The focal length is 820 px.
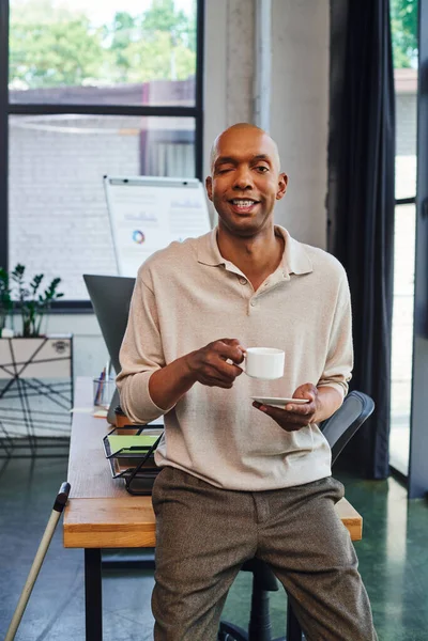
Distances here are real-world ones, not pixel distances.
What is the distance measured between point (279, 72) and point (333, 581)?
13.4 feet

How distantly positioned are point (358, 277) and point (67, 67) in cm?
236

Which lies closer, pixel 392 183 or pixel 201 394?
pixel 201 394

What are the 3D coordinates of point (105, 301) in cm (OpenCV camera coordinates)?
(-30, -5, 228)

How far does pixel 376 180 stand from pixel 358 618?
306 centimetres

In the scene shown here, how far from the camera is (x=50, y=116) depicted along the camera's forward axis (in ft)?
17.1

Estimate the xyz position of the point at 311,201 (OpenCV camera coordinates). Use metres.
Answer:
(0.61, -0.74, 5.08)

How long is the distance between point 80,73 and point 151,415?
13.5 ft

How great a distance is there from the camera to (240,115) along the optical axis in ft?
16.9

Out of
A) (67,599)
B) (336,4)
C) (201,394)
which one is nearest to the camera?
(201,394)

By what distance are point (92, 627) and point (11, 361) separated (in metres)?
3.23

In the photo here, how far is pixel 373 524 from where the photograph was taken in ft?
11.6

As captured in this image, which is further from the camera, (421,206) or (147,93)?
(147,93)

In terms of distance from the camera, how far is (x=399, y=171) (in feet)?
14.9

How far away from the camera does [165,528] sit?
1.49m

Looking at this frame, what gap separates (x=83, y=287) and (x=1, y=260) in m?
0.54

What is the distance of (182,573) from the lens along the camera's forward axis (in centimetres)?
142

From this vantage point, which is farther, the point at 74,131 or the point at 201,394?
the point at 74,131

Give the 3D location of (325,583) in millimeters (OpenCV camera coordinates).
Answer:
(198, 467, 1447)

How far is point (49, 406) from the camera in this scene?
5.14 meters

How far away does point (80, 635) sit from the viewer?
8.10ft

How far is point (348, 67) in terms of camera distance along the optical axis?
15.1 ft

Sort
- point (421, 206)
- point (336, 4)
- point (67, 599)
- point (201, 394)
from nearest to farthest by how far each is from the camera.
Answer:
point (201, 394), point (67, 599), point (421, 206), point (336, 4)
